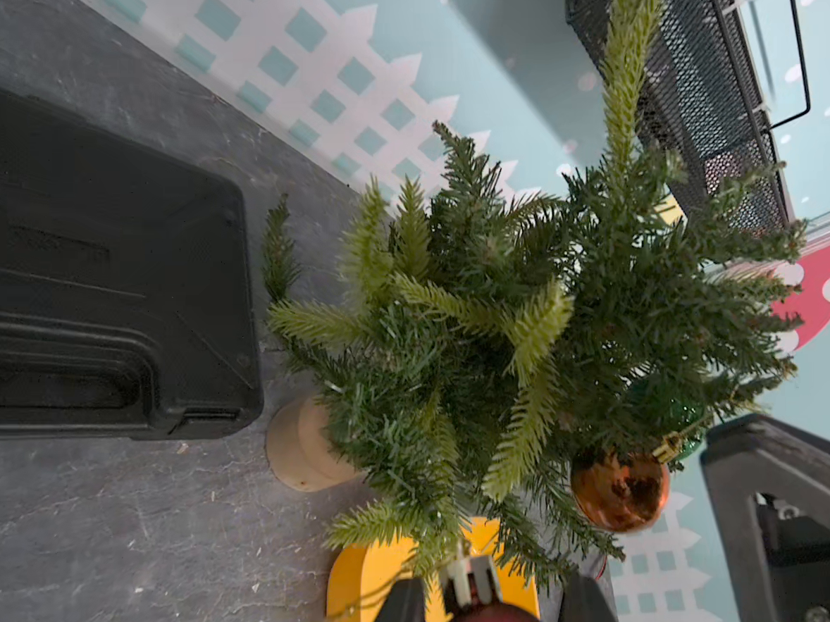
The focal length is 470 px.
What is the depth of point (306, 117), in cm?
52.9
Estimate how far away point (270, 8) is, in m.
0.436
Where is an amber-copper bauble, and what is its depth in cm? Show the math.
Location: (618, 486)
Endpoints: (573, 493), (669, 493)
Apparent size = 669 - 573 = 96 px
Real size ≈ 4.3 cm
Distance from the camera = focal length · real size / apparent size = 470 · 4.3 / 96 = 21.1 cm
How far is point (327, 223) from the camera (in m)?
0.533
